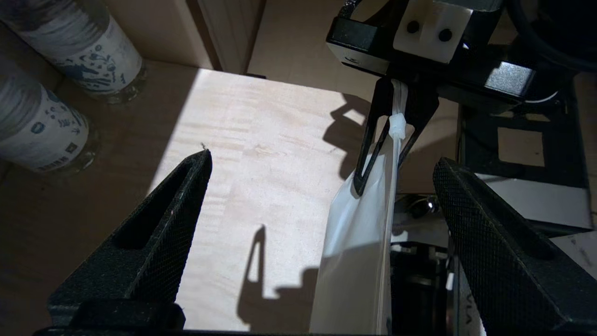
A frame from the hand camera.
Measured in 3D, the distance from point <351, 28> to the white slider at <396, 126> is 6.5 centimeters.
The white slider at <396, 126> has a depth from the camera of 14.9 centimeters.
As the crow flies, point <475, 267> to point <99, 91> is 34.8 centimeters.
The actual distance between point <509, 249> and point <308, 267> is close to 20.5 centimeters.
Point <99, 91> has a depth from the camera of 30.2 centimeters.
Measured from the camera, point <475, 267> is 9.1 centimeters away.
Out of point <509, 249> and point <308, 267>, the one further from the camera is point <308, 267>.
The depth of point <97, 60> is 27.0 centimeters.
